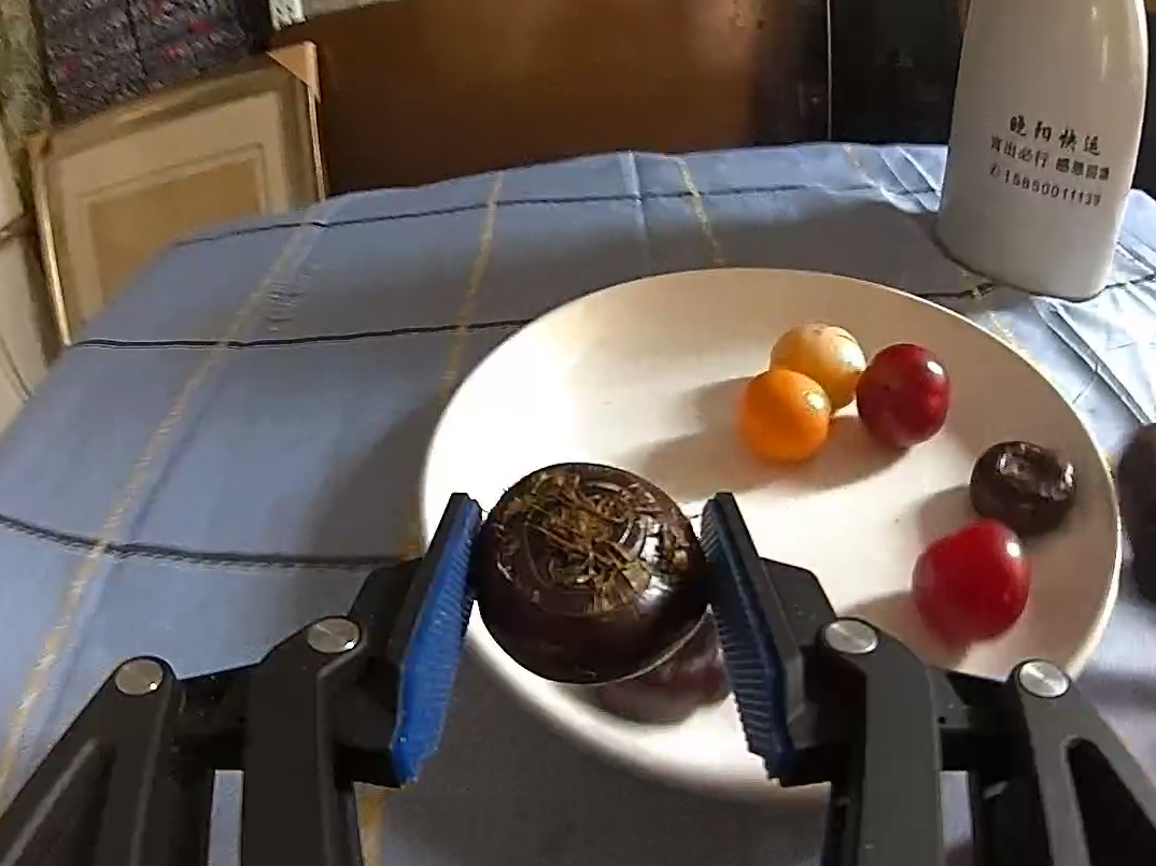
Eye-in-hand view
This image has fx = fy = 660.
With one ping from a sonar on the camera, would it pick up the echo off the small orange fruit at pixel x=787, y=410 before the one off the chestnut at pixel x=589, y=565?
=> No.
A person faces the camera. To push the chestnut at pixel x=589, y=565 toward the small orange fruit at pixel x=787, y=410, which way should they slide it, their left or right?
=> Left.
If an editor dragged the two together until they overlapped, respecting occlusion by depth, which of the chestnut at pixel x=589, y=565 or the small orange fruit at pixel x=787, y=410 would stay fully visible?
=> The chestnut.
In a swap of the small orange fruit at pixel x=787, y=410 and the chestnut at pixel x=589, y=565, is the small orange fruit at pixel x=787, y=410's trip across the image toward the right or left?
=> Left.
